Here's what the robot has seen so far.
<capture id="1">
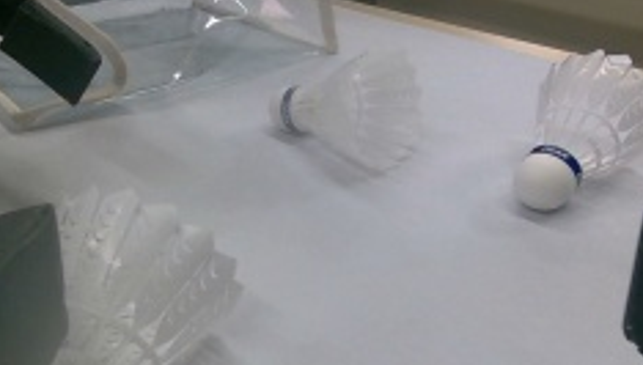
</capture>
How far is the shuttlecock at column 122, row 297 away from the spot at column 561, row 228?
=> 7.4 inches
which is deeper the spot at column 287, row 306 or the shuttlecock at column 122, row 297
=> the spot at column 287, row 306
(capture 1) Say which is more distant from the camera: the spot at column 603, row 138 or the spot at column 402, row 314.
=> the spot at column 603, row 138
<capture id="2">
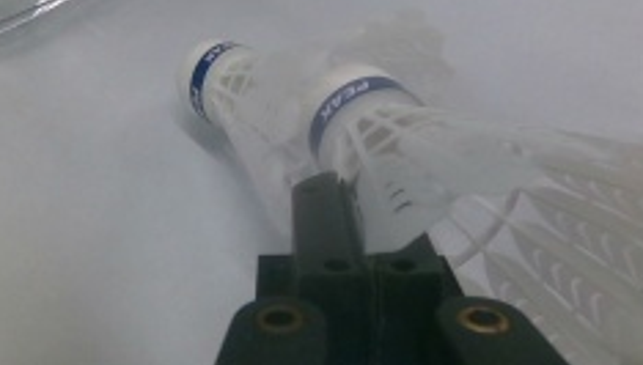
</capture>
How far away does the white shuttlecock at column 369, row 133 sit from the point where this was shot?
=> 4.7 inches
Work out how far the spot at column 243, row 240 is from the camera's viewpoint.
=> 6.6 inches
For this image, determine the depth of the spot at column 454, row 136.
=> 4.6 inches
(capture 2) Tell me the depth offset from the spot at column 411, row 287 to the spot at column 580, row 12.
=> 5.2 inches
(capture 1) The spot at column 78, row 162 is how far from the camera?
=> 11.8 inches
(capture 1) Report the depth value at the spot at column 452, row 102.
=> 15.1 inches
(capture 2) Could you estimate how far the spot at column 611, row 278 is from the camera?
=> 4.4 inches
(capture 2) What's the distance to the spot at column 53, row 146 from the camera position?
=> 7.5 inches
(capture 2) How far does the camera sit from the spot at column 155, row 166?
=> 7.3 inches
